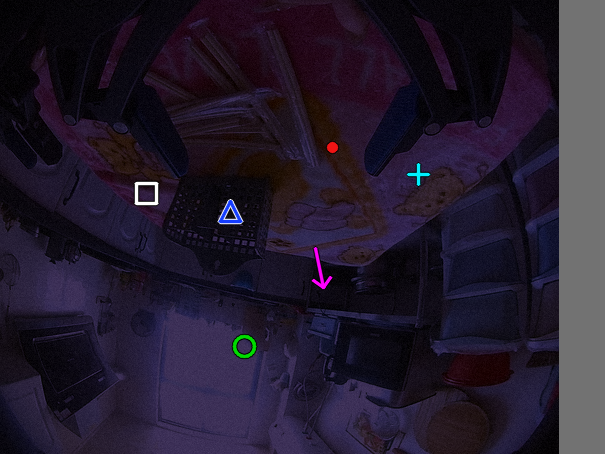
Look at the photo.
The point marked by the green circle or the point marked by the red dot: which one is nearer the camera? point marked by the red dot
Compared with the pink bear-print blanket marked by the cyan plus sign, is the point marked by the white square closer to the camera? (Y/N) N.
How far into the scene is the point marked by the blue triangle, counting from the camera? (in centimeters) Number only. 33
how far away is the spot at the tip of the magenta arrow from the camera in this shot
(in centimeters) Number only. 179
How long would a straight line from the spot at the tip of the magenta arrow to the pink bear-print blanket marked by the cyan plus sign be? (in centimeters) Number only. 165
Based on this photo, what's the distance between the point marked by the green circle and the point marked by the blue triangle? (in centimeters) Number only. 220
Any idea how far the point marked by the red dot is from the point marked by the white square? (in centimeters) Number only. 42
